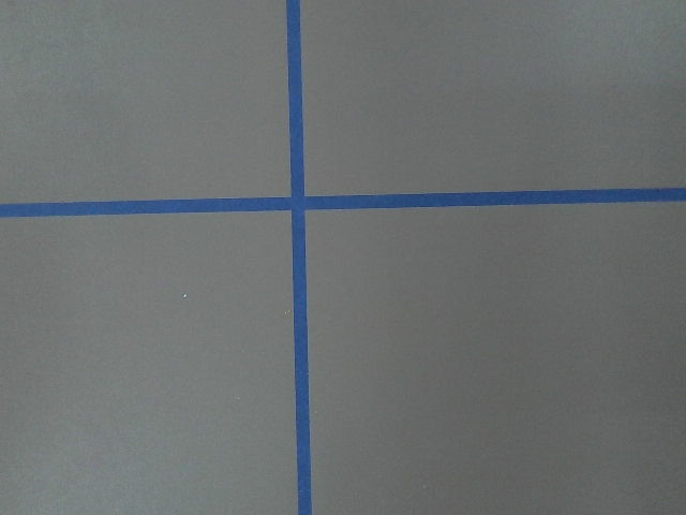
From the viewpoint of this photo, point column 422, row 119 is 14.5 in away.
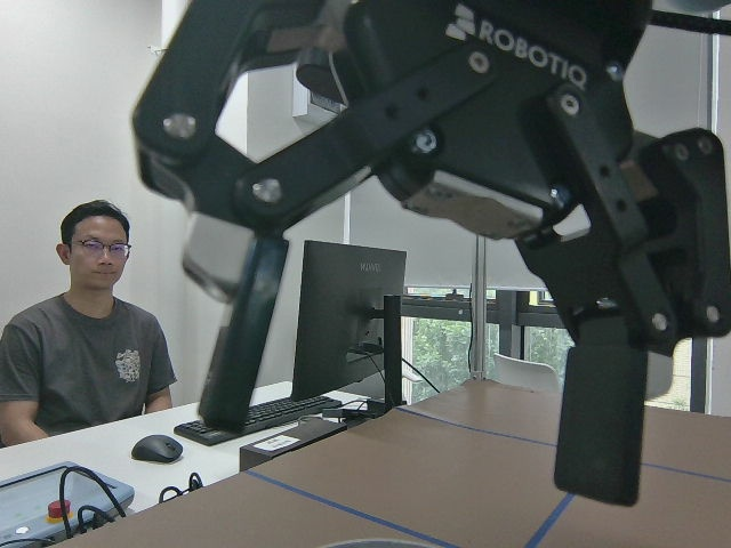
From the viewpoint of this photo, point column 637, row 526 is 24.3 in away.
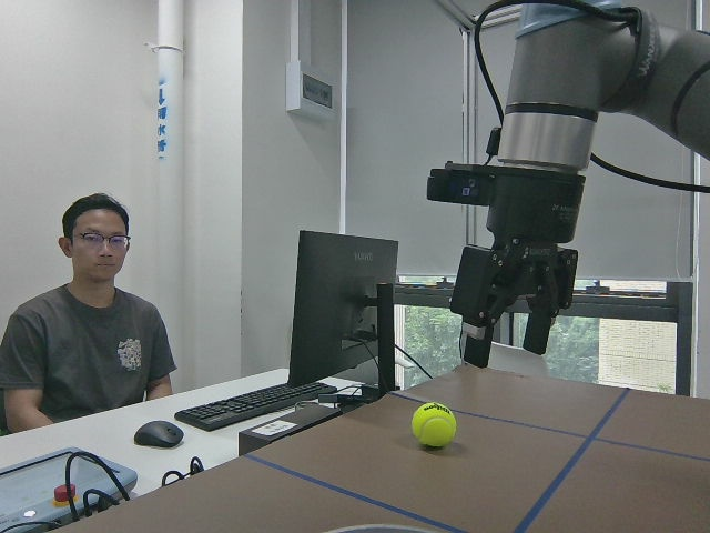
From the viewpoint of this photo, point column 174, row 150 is 93.4 in away.
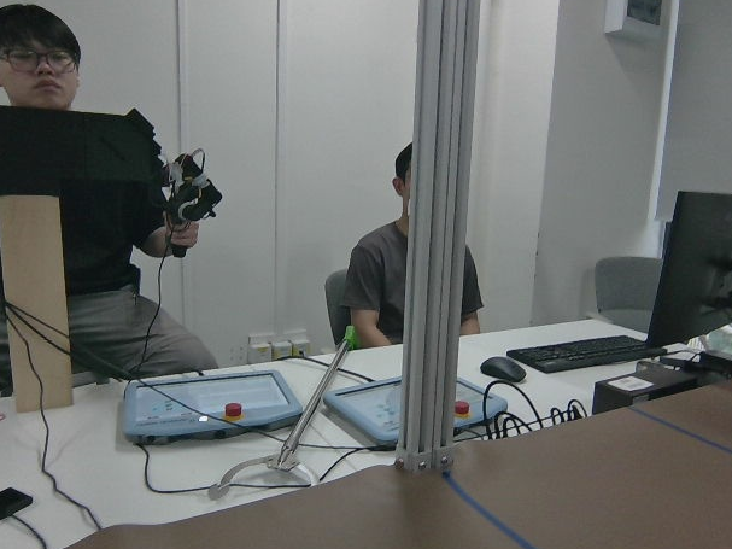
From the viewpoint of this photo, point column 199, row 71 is 82.4 in away.
